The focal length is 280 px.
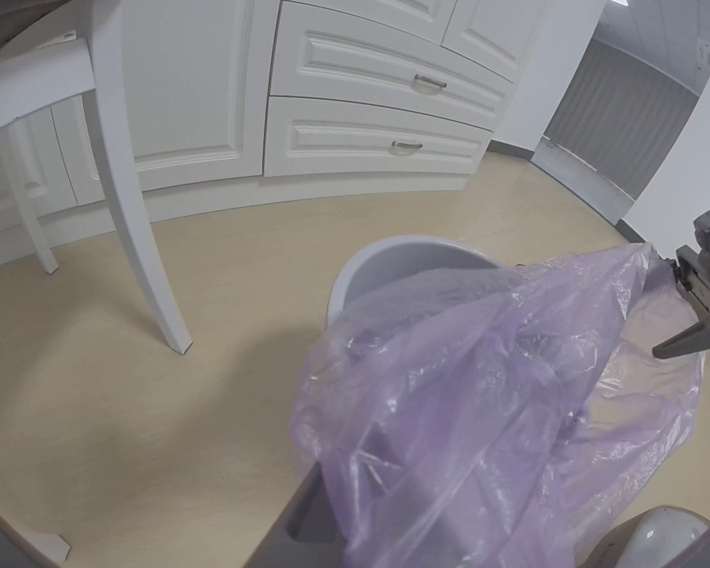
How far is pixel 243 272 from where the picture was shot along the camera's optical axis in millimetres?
501

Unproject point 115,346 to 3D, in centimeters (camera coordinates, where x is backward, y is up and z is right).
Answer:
(-33.7, -9.3, -36.9)

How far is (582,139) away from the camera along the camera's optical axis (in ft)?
12.973

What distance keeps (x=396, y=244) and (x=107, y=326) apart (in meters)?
0.464

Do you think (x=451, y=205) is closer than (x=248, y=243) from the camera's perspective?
No

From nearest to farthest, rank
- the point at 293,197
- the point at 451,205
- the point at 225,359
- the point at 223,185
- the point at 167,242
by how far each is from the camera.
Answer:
the point at 225,359
the point at 167,242
the point at 223,185
the point at 293,197
the point at 451,205

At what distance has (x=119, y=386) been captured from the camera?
30.1 cm

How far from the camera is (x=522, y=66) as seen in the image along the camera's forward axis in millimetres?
674

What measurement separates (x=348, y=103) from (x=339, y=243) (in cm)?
32.2

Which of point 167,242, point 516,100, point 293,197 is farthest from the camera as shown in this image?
point 516,100

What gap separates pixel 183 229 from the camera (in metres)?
0.546

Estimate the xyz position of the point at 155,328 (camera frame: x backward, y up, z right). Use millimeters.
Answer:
(-379, -68, -316)

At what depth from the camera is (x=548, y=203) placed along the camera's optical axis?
135.4cm

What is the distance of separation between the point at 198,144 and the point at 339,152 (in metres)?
0.327

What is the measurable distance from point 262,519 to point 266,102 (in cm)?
67.3

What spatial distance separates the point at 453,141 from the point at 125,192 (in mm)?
886

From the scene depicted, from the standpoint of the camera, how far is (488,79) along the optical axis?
669 millimetres

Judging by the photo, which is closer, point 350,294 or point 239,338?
point 350,294

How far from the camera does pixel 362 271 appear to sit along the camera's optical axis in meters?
0.225

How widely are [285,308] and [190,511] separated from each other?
13.02 inches

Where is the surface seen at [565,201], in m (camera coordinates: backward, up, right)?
(-1.557, 0.575, 1.424)

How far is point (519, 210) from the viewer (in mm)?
1099

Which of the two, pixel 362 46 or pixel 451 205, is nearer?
pixel 362 46
